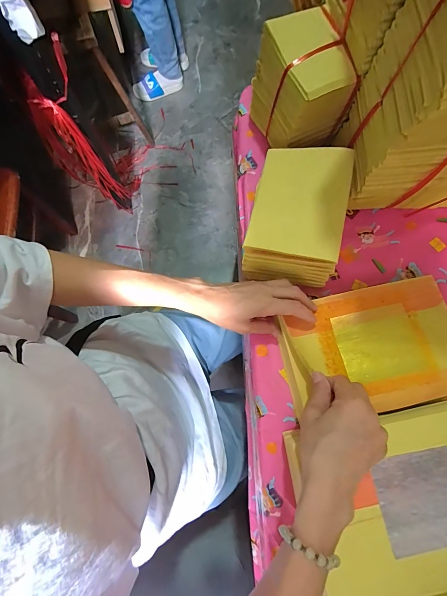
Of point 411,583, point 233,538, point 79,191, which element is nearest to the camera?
point 411,583

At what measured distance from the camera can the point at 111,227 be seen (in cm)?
129.1

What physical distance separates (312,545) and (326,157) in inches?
16.62

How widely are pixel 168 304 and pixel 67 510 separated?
222 millimetres

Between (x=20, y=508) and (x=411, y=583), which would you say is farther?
(x=411, y=583)

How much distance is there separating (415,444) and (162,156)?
1.393 metres

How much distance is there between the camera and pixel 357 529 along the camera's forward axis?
0.312 meters

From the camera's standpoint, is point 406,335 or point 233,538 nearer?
point 406,335

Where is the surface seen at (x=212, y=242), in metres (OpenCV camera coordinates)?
(-0.047, -0.235, 1.258)

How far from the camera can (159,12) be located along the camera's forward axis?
3.590 ft

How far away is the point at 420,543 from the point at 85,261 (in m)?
0.474

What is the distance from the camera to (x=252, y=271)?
0.432 meters

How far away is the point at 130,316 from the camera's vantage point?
579 mm

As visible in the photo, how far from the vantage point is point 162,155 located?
135.4 cm

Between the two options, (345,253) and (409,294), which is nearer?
(409,294)

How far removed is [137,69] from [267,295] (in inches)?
63.63

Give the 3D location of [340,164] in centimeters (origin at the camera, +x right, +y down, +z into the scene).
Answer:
(15.1, -17.3, 38.3)

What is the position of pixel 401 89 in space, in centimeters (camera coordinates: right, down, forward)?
(18.4, -21.6, 30.7)

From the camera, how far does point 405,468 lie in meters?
0.327

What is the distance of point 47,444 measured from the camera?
8.40 inches

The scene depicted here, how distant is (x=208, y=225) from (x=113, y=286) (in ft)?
3.202

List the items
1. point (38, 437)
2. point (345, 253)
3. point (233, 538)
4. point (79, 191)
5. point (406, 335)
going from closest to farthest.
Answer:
point (38, 437), point (406, 335), point (345, 253), point (233, 538), point (79, 191)

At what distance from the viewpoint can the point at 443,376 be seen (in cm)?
38.9
